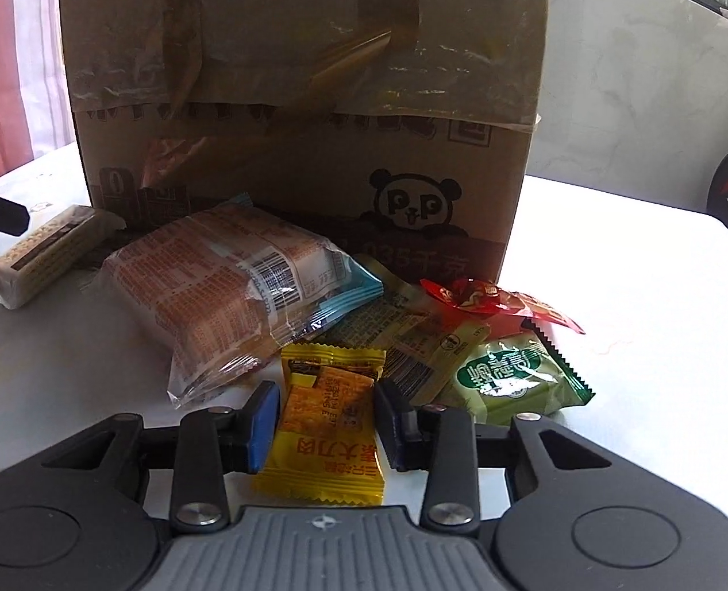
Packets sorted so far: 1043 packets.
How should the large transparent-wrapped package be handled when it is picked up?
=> It should be gripped gently around its body so that the contents are not crushed and the wrapper is not torn.
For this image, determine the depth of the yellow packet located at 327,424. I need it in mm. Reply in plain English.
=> Somewhere near 127 millimeters.
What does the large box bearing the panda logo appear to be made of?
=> Brown cardboard
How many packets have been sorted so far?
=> So far, 1043 packets have been sorted.
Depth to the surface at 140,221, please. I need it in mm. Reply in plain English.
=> The camera is 268 millimeters from the surface at 140,221.
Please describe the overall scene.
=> Several packaged items in assorted wrappers lie on a white surface in front of a large box. Dark gripper jaws are visible in the foreground, and a plain grey surface and a pinkish fabric can be seen in the background.
